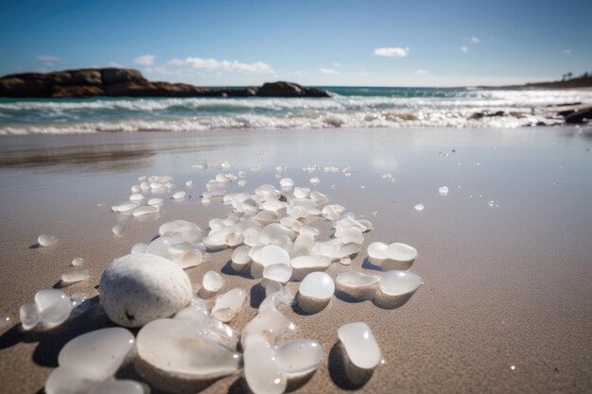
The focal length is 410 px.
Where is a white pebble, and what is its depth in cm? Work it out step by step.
Pixel: (184, 351)
Endpoints: (137, 336), (239, 368)
Apparent size = sqrt((239 - 137)**2 + (368 - 336)**2) = 107 px
True size ~ 6.2 cm
Depth = focal length * true size / apparent size = 410 * 6.2 / 107 = 23.8 cm
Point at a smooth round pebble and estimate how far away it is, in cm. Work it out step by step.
Pixel: (143, 289)
Endpoints: (99, 294), (190, 283)
Apparent size = sqrt((190 - 99)**2 + (294 - 283)**2) = 92 px
True size ~ 6.0 cm
Depth = focal length * true size / apparent size = 410 * 6.0 / 92 = 26.7 cm
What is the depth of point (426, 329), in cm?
28.3
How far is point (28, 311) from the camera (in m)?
0.280
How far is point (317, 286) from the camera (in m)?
0.317
